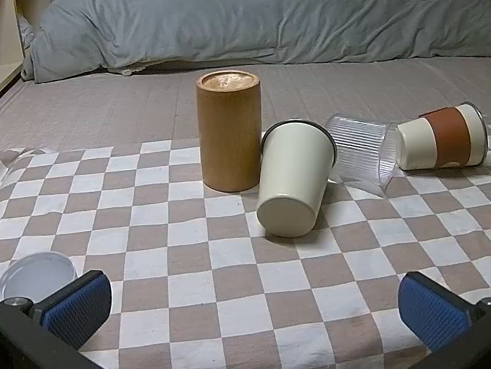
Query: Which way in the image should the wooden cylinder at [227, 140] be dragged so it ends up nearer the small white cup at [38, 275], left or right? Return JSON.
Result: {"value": "left"}
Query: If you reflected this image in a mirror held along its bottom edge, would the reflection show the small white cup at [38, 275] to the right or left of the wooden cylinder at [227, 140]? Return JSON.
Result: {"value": "left"}
